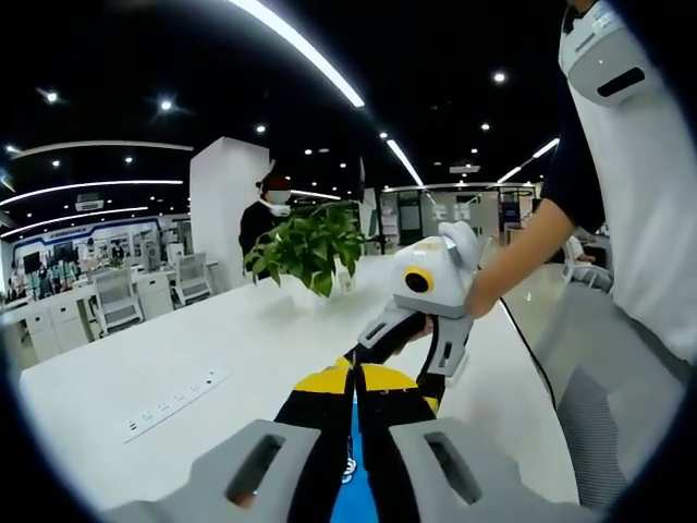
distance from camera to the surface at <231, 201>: 2855 millimetres
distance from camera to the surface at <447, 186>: 5154 millimetres
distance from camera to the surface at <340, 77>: 1771 millimetres
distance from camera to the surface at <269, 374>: 389 millimetres
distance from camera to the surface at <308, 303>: 812 millimetres
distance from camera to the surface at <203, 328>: 599 millimetres
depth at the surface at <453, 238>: 191 millimetres
